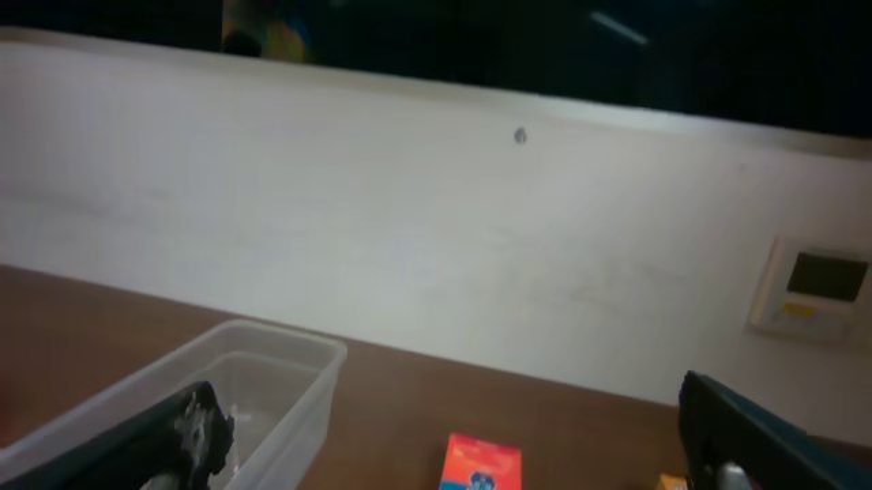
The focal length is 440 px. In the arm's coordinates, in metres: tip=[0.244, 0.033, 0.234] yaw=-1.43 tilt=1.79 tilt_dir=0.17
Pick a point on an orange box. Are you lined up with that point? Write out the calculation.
Orange box: pixel (480, 467)
Going straight down, the gripper lands: below the picture
Error right in the picture ≈ 0.073 m
Error up in the picture ≈ 0.249 m
Picture right, in the arm's axes = (cos(yaw), sin(yaw)) = (cos(-1.43), sin(-1.43)) = (0.140, -0.990)
Picture up, in the arm's axes = (-sin(yaw), cos(yaw)) = (0.990, 0.140)
Move = error right · picture right + error up · picture up = 0.073 · (0.140, -0.990) + 0.249 · (0.990, 0.140) = (0.257, -0.037) m
Goal = tip + move = (0.244, 0.033) + (0.257, -0.037) = (0.501, -0.004) m
Distance to move = √(0.257² + (-0.037)²) = 0.260 m
Lined up (within 0.02 m)? 0.260 ≥ 0.02, so no
